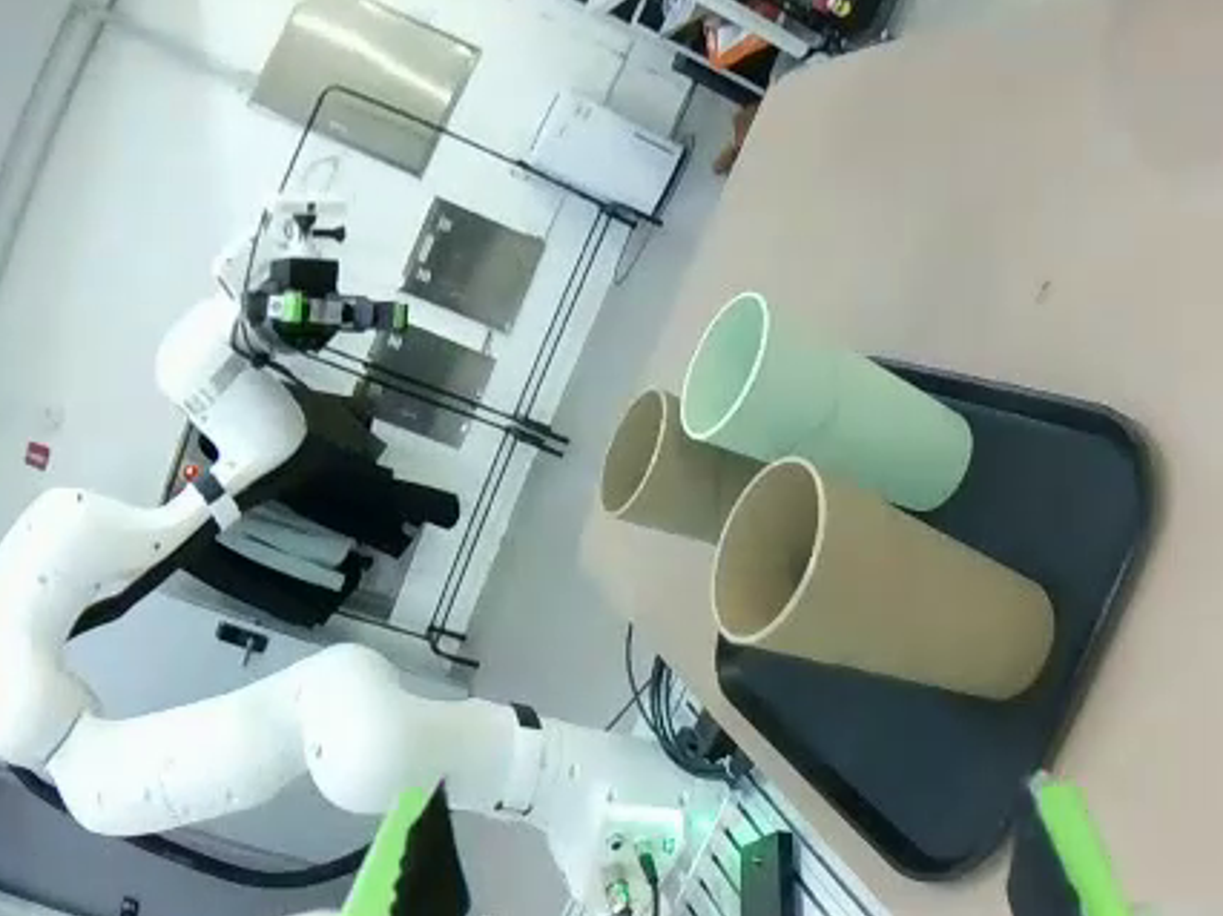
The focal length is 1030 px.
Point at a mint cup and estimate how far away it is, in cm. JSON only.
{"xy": [767, 389], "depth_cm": 52.3}
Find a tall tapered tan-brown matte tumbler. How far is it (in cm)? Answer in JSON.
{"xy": [831, 575], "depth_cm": 41.9}
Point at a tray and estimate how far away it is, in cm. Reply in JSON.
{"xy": [920, 762], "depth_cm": 54.9}
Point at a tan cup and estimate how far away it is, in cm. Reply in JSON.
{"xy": [664, 480], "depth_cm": 60.4}
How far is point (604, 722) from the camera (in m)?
3.13
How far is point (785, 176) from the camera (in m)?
0.98
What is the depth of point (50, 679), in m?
0.80
